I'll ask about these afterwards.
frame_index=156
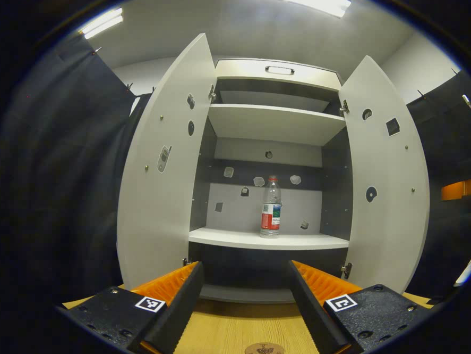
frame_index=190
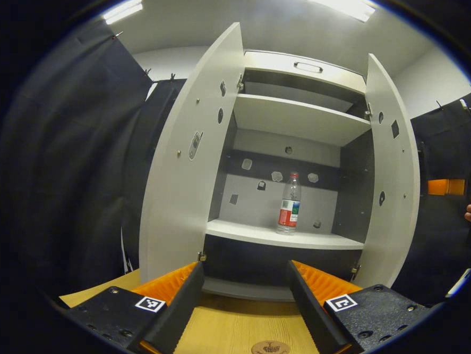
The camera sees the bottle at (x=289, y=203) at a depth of 19.4 inches.
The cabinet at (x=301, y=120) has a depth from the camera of 20.9 inches.
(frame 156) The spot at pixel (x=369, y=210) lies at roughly 12.4 inches from the camera.
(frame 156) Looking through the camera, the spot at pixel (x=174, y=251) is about 12.7 inches away.
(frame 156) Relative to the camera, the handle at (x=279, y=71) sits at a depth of 19.9 inches.
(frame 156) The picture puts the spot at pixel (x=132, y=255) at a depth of 7.3 inches.
